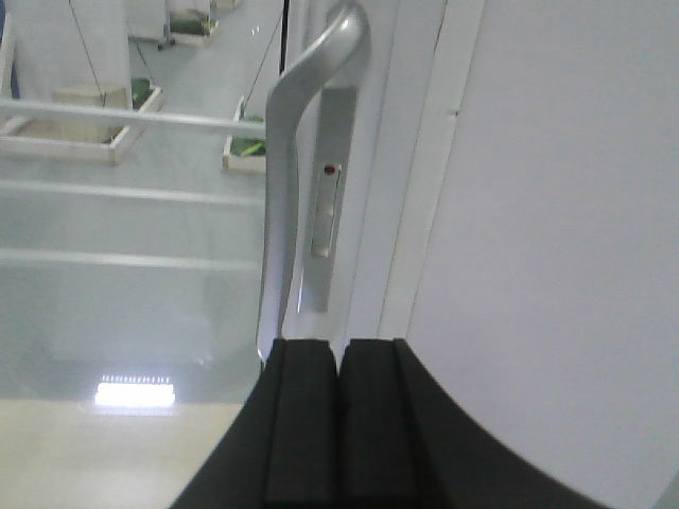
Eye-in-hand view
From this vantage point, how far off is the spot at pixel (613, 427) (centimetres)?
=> 62.0
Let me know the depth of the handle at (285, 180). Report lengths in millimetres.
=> 387
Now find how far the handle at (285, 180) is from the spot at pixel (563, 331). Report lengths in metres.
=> 0.340
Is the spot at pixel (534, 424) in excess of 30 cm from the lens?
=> Yes.
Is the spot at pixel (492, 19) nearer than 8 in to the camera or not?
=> No.
